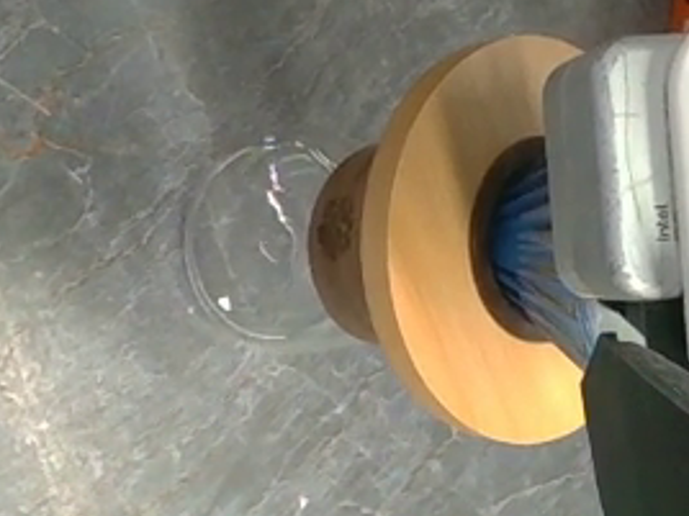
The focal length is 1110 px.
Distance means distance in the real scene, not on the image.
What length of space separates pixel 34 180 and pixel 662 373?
0.304 metres

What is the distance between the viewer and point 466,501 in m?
0.515

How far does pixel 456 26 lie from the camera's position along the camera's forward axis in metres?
0.501

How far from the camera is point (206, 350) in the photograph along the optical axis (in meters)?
0.434

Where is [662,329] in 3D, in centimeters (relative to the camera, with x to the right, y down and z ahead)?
(5.0, 1.1, 17.9)

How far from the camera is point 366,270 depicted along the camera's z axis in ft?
0.991

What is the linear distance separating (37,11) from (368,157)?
5.89 inches

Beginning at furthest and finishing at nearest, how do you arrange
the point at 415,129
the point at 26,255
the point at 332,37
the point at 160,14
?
the point at 332,37
the point at 160,14
the point at 26,255
the point at 415,129

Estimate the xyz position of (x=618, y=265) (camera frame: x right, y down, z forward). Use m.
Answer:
(0.042, 0.001, 0.174)

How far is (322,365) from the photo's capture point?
46.6 cm

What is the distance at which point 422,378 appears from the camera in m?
0.308

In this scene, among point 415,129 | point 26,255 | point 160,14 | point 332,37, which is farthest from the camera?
point 332,37

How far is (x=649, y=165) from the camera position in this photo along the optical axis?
0.175 meters

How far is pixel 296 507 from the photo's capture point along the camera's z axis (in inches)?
18.15

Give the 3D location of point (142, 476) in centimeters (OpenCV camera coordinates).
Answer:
(-7.7, 8.3, 42.0)

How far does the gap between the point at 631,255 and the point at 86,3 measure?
28.1cm

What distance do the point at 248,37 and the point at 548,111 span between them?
262mm

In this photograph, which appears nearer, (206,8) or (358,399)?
(206,8)

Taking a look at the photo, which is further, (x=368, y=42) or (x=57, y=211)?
(x=368, y=42)

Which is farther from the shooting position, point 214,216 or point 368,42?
point 368,42

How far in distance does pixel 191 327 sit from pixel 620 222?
0.909ft

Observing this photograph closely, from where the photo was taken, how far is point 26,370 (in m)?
0.392
